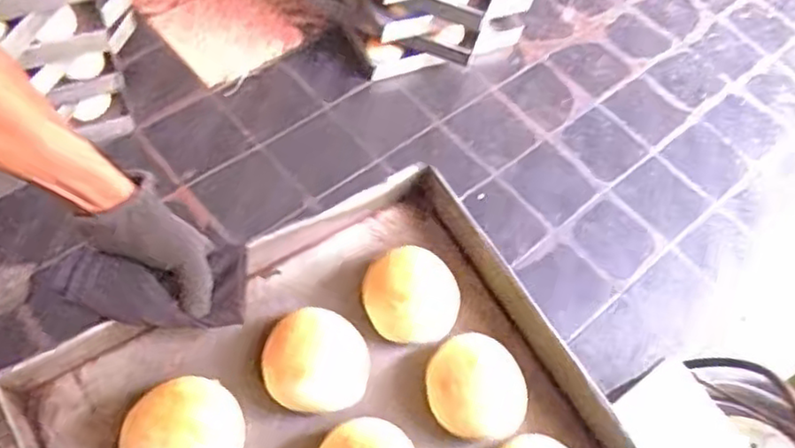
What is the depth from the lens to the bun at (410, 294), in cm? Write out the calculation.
Edges: (361, 294), (460, 294)
Physical span across the view ≈ 10.2 cm
Span in the image = 460 - 361 = 99 px
Focal length ≈ 680 px
Depth = focal length * physical span / span in the image = 680 * 10.2 / 99 = 70.1 cm
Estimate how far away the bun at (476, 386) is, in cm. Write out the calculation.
Edges: (476, 332), (476, 440)
Physical span across the view ≈ 10.5 cm
Span in the image = 440 - 332 = 108 px
Depth = focal length * physical span / span in the image = 680 * 10.5 / 108 = 66.1 cm
